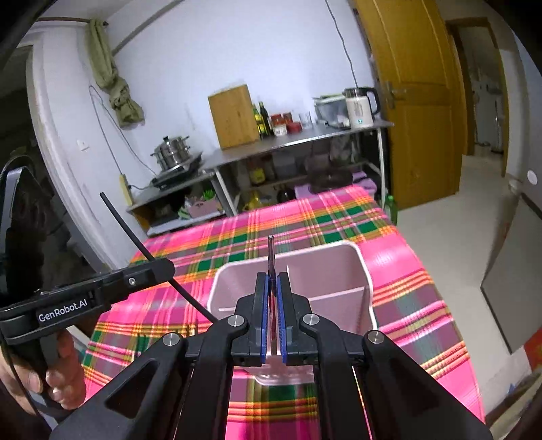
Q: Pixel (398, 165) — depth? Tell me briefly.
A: 1210 millimetres, roughly.
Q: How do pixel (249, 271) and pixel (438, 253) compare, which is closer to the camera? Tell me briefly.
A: The nearer one is pixel (249, 271).
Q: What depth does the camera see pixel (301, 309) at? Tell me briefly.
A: It's 88 millimetres away.
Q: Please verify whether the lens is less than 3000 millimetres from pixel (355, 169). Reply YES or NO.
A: YES
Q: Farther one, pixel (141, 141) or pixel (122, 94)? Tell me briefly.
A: Pixel (141, 141) is further.
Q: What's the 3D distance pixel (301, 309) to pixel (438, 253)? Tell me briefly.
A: Close to 1406 millimetres.
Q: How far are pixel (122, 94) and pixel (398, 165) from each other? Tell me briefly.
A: The distance is about 2147 millimetres.
